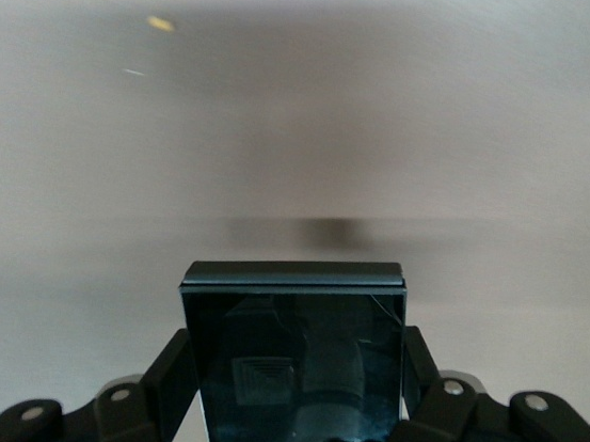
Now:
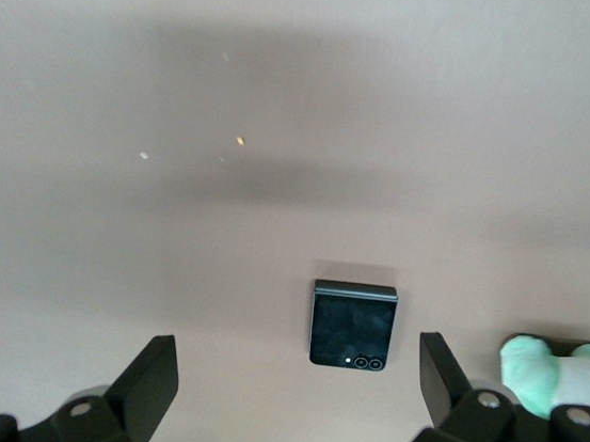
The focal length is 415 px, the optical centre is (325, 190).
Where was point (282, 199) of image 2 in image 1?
[269, 144]
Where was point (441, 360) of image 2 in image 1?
on the gripper
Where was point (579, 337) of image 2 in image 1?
out of view
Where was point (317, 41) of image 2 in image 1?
out of view
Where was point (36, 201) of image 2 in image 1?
out of view
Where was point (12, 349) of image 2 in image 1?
out of view
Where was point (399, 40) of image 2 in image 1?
out of view
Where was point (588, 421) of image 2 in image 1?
on the gripper
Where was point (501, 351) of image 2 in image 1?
out of view
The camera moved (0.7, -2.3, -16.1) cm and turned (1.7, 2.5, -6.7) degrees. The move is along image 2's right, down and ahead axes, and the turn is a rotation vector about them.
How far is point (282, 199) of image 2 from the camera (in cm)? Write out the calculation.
In image 1: (269, 144)
Lens distortion: small
Corrected for the turn = (269, 144) rotated by (-1.7, -2.5, 6.7) degrees = (256, 149)
Disparity in y = 149 - 199 = -50 px
Pixels from centre = 149 - 190 = -41 px
Depth = (focal length * move down - pixels from centre * move ahead) / disparity = (415 * (-2.3) - (-41) * (-16.1)) / (-50) = (-954.5 - 660.1) / (-50) = -1614.6 / (-50) = 32.3 cm
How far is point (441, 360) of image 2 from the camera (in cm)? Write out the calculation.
In image 1: it moves with the camera, so can't triangulate
Estimated depth ~ 12.6 cm
